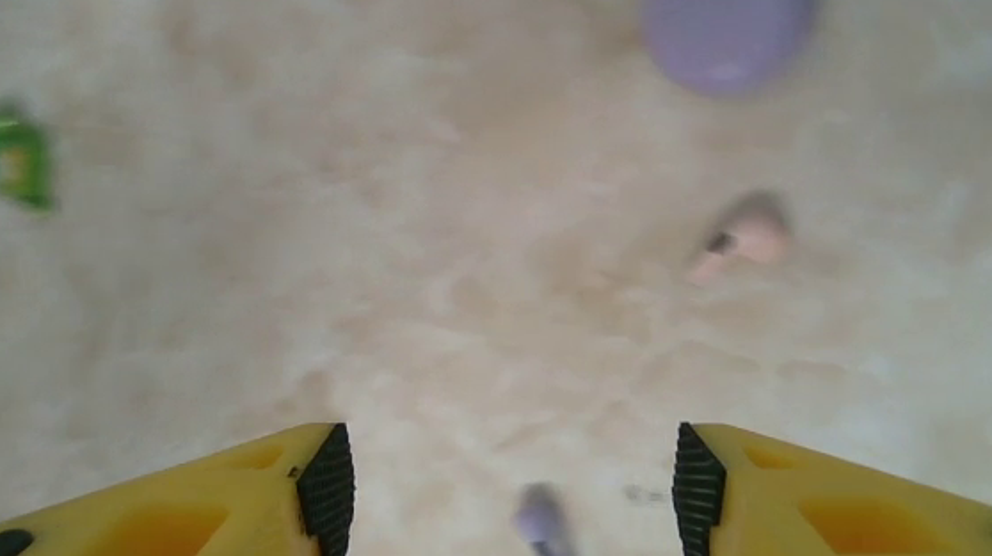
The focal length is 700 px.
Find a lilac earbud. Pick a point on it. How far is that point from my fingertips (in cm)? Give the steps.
Where the fingertips would meet: at (515, 458), depth ≈ 9.3 cm
Lilac earbud: at (546, 537), depth ≈ 24.4 cm
Forward = object depth - fingertip depth = 24.4 - 9.3 = 15.1 cm
Right of the fingertips ≈ 1.2 cm
Down from the fingertips ≈ 8.5 cm
Distance = √(forward² + right² + down²) = √(15.1² + 1.2² + 8.5²) = 17.4 cm
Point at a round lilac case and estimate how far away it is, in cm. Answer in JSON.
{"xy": [728, 9], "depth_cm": 19.7}
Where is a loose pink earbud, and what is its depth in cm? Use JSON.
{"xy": [742, 237], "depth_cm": 21.3}
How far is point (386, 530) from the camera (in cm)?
29.2
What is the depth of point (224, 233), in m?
0.356
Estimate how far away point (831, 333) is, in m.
0.200
